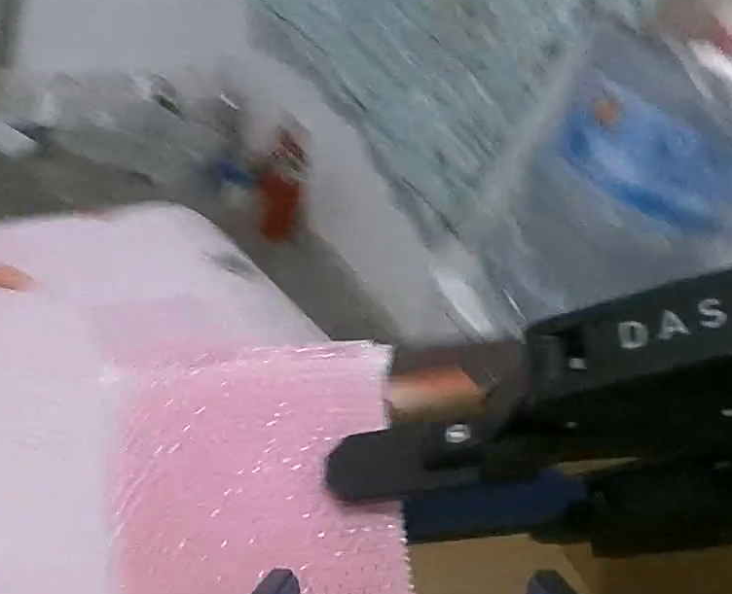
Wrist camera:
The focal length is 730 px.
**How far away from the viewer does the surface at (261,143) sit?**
1.787 metres

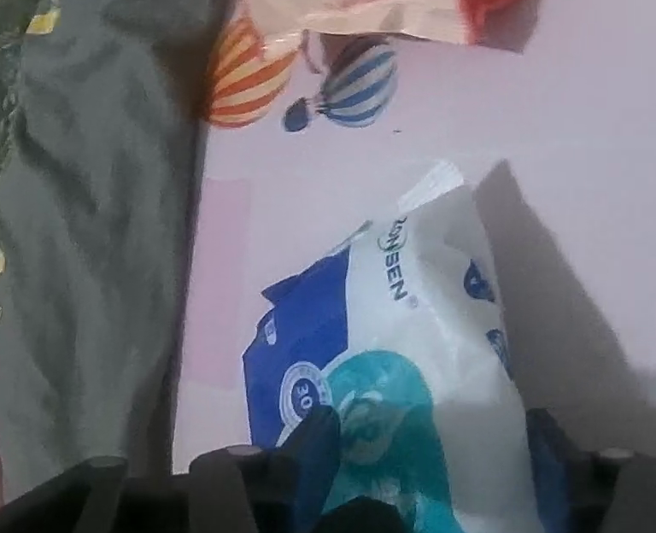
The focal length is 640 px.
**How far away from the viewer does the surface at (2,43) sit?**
0.543 metres

